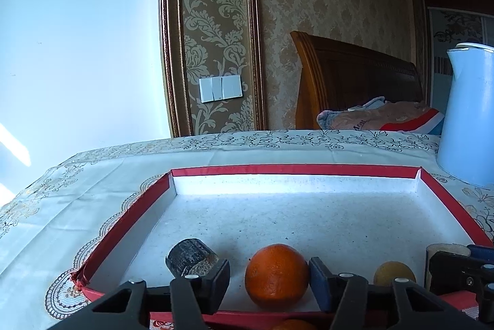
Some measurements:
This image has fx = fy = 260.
> After rotating the image 360 degrees, is the orange @ x=276, y=272 on the left or right of the light blue kettle @ x=482, y=132?
left
> Scanning the photo from left to right, which object comes up first: the light blue kettle @ x=482, y=132 or the orange @ x=276, y=272?
the orange
> To crop the light blue kettle @ x=482, y=132 out of the photo while keeping the orange @ x=276, y=272, which edge should you trim from: bottom or top?
top
> If someone denied that the light blue kettle @ x=482, y=132 is nearer the camera than the orange @ x=276, y=272, would they be right or wrong?
right
